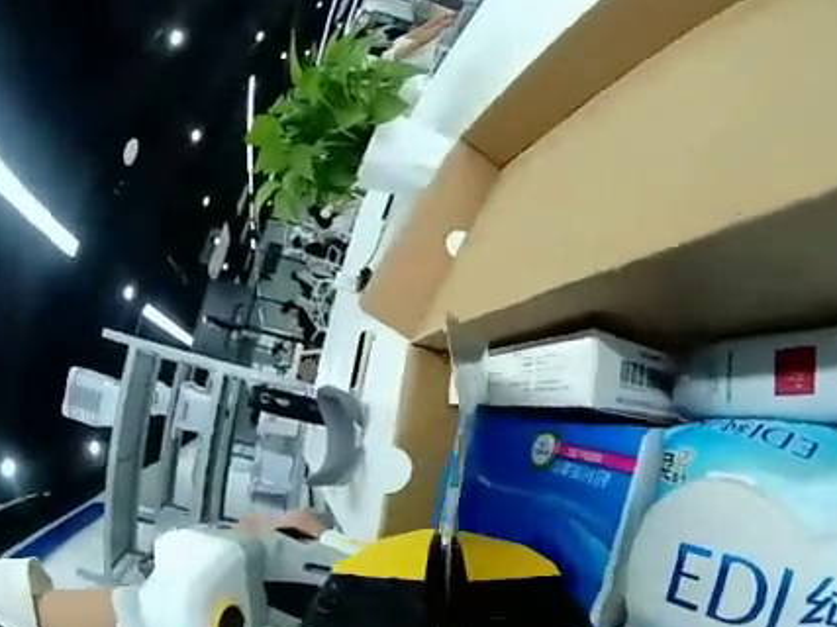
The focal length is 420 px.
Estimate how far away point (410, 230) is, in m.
0.26
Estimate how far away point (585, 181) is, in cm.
14.6
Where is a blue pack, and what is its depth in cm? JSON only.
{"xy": [543, 479], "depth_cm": 15.0}
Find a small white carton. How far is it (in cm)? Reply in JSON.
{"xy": [583, 371], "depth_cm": 13.6}
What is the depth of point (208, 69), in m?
2.90
